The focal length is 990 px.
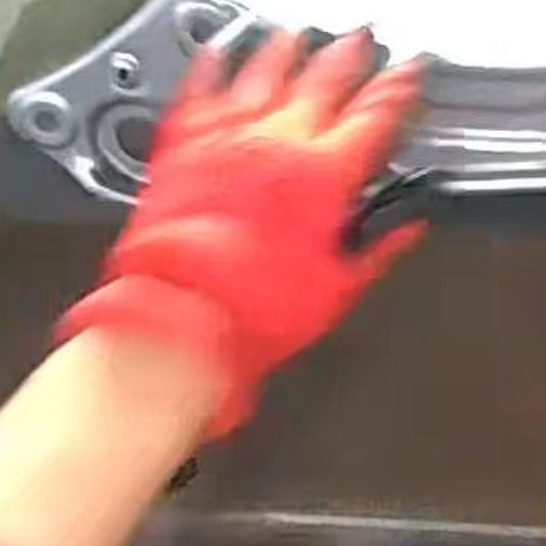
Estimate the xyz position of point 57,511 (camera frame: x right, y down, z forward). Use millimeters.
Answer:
(-60, 67, 304)

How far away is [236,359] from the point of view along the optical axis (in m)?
0.32

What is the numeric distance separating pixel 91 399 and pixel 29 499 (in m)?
0.03

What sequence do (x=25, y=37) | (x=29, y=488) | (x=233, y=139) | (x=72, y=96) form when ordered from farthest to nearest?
(x=25, y=37) > (x=72, y=96) > (x=233, y=139) > (x=29, y=488)

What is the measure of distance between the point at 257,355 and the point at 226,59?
0.12m

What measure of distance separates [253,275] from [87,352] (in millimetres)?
55

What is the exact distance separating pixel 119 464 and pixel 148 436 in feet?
0.04

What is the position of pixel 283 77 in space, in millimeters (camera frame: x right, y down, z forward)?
(4, -72, 367)

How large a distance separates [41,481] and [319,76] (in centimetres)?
16.9

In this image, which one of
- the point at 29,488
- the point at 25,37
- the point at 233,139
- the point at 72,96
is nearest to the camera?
the point at 29,488

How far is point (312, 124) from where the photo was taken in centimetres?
35.5

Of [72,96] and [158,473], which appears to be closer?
[158,473]

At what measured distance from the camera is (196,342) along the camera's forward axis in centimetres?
31.9

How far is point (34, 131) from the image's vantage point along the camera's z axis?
510 millimetres

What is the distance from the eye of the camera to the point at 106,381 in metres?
0.32

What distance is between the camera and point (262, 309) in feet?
1.07

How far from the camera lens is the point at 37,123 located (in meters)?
0.51

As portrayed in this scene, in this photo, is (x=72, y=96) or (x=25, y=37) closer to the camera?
(x=72, y=96)

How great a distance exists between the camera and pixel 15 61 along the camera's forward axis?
1.835 ft

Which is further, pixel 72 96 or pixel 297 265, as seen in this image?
pixel 72 96

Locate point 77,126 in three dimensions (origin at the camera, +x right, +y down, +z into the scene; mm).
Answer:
(-96, -73, 505)

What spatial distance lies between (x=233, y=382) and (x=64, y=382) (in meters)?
0.05

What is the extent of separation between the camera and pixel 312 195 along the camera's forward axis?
33.3 centimetres
